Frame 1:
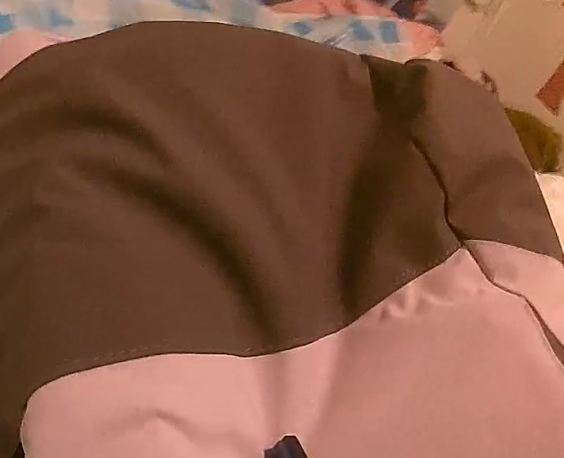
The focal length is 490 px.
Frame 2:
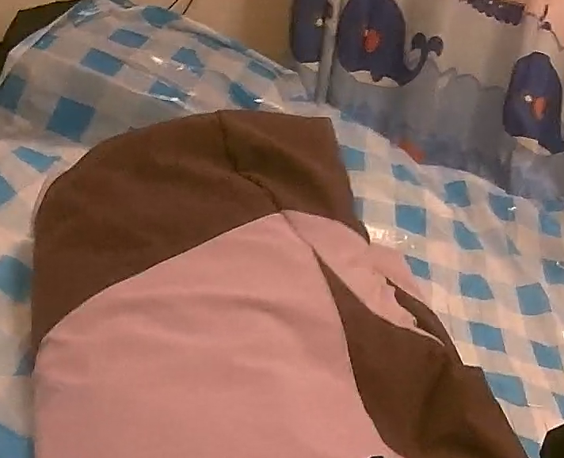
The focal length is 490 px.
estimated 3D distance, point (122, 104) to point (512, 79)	0.851 m
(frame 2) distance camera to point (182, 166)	0.322 m
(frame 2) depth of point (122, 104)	0.662 m
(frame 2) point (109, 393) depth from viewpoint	0.213 m
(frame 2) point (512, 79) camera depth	1.001 m
